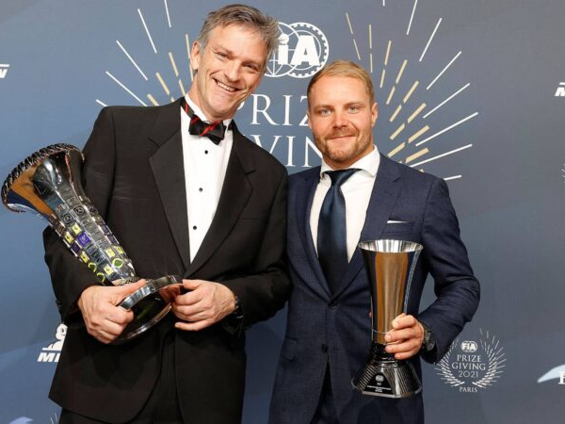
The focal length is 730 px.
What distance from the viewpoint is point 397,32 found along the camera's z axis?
11.9 ft

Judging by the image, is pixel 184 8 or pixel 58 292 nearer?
pixel 58 292

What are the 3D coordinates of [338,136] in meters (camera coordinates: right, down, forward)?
(0.20, -0.27, 2.66)

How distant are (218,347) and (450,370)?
162 centimetres

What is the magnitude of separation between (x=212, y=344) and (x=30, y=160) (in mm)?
830

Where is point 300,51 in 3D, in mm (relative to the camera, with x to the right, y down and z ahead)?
(91, -795, 3632)

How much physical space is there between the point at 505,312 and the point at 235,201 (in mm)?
1746

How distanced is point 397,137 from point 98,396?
2002 millimetres

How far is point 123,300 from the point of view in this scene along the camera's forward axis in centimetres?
207

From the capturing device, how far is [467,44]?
3.62 m

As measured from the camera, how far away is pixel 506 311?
3623 mm

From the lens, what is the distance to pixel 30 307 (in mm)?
3652

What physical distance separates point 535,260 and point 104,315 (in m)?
2.32

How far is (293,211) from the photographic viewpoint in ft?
8.97

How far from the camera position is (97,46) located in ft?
12.0

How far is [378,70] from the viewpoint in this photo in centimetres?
362

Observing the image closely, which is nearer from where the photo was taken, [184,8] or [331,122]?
[331,122]

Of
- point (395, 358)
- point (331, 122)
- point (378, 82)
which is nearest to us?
point (395, 358)

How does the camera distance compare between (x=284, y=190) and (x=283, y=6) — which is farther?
(x=283, y=6)

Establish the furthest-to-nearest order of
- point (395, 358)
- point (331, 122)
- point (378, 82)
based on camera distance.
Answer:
1. point (378, 82)
2. point (331, 122)
3. point (395, 358)

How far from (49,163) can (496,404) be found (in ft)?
8.21

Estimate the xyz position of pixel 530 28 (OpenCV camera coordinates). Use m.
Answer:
(1.21, -0.90, 3.63)

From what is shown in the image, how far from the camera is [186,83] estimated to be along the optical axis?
3.65 m
